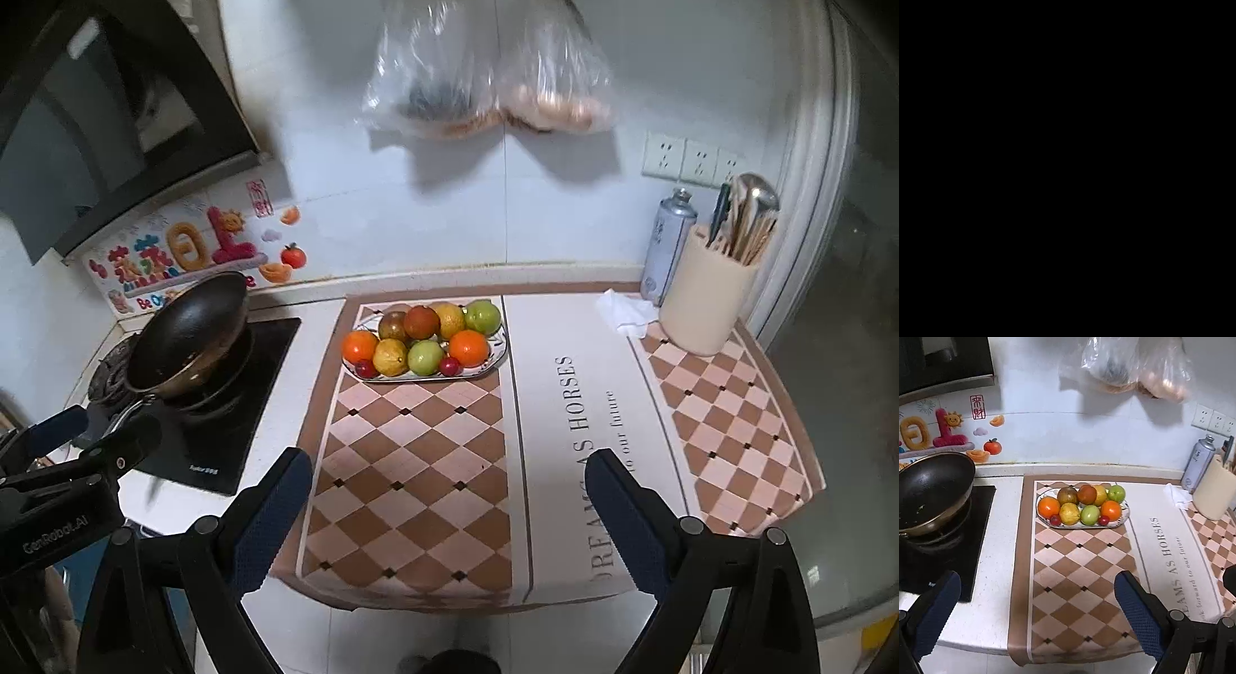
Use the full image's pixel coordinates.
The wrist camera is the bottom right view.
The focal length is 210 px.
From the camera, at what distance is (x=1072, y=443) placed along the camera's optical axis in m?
0.660

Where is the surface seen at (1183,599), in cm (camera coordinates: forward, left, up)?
(42.8, -30.7, -23.3)

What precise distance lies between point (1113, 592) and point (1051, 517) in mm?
243

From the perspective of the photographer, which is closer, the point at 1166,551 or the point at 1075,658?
the point at 1075,658

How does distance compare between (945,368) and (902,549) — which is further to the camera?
(902,549)

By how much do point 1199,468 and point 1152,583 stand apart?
478mm

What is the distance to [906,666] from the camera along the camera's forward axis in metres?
0.035

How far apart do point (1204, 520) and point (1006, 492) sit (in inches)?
28.05

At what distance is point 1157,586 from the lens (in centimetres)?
45.4

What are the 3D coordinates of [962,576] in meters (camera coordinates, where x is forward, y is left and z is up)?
(0.423, 0.244, -0.168)

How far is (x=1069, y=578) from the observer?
0.457 m

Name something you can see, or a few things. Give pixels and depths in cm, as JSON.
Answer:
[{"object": "plate", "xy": [1124, 517], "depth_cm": 58.2}, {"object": "stove", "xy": [907, 547], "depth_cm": 44.5}]

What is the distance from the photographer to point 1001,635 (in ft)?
1.130

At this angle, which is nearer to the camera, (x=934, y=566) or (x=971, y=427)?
(x=934, y=566)

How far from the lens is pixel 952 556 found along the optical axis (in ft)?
1.488

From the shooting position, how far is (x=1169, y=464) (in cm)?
74.8

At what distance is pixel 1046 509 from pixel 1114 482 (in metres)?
0.308

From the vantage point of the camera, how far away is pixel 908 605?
34.2 cm
